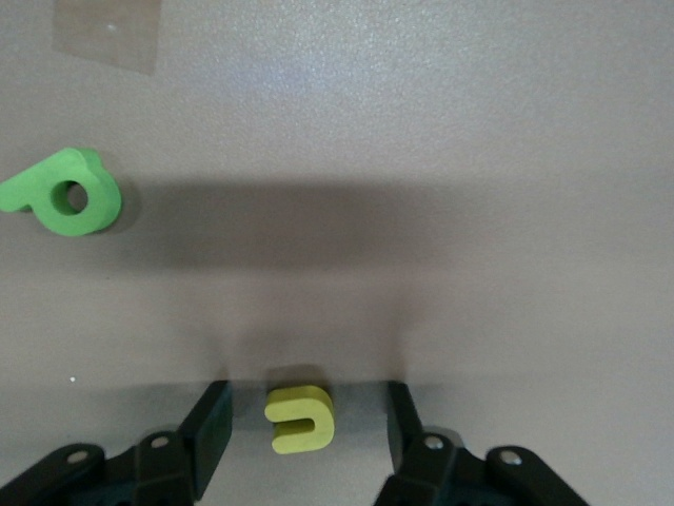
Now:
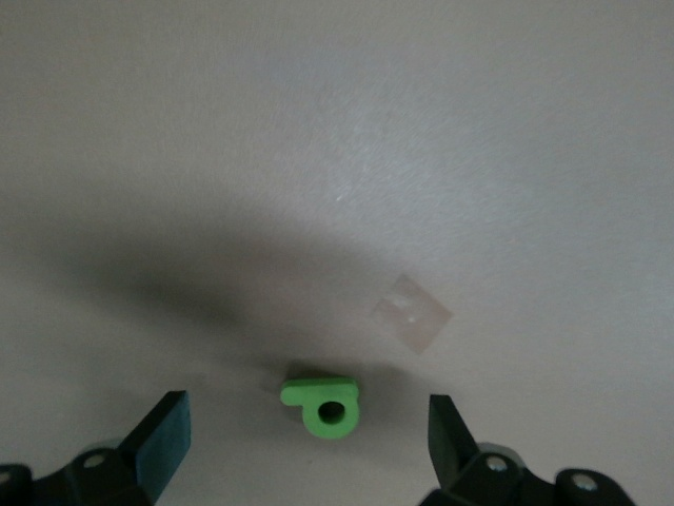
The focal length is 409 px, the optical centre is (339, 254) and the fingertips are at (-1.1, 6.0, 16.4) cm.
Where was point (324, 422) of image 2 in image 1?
[67, 214]
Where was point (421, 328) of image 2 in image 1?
[132, 31]
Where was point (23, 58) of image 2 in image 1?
out of view
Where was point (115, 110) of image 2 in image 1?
out of view
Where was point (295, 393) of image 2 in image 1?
[10, 189]
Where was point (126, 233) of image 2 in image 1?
out of view
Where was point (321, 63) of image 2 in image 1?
out of view
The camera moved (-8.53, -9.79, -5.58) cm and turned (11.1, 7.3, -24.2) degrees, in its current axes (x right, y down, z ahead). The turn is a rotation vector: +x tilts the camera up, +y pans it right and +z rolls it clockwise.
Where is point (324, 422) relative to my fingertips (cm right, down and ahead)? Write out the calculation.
In image 1: (67, 214)
Lens distortion: small
Corrected for the turn = (67, 214) rotated by (-11.1, -7.3, 24.2) degrees = (23, 164)
Shift in x = 23 - 324 = -301 px
Pixels from centre = 23 - 339 = -316 px
Depth = (focal length * move right - pixels from centre * move ahead) / shift = (409 * (-8.53) - (-316) * (-5.58)) / (-301) = (-3488.77 - 1763.28) / (-301) = -5252.05 / (-301) = 17.4 cm
Right of the camera = (x - centre x) * depth / focal length = (324 - 339) * 17.4 / 409 = -0.6 cm
Down from the camera = (y - centre y) * depth / focal length = (422 - 254) * 17.4 / 409 = 7.1 cm
From the fingertips = (right, down, depth) - fingertips = (-0.6, 7.1, 17.4) - (-1.1, 6.0, 16.4) = (0.5, 1.1, 1.0) cm
Between the fingers? maybe
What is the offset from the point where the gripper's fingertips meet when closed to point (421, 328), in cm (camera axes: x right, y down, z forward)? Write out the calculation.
In image 1: (132, 31)
Lens distortion: small
Corrected for the turn = (132, 31) rotated by (-11.1, -7.3, 24.2) degrees = (181, 44)
Shift in y = 44 - 328 = -284 px
Pixels from centre = 44 - 254 = -210 px
Depth = (focal length * move down - pixels from centre * move ahead) / shift = (409 * (-9.79) - (-210) * (-5.58)) / (-284) = (-4004.11 - 1171.8) / (-284) = -5175.91 / (-284) = 18.2 cm
Right of the camera = (x - centre x) * depth / focal length = (421 - 339) * 18.2 / 409 = 3.6 cm
Down from the camera = (y - centre y) * depth / focal length = (328 - 254) * 18.2 / 409 = 3.3 cm
From the fingertips = (right, down, depth) - fingertips = (3.6, 3.3, 18.2) - (-1.1, 6.0, 16.4) = (4.7, -2.7, 1.8) cm
Between the fingers? no
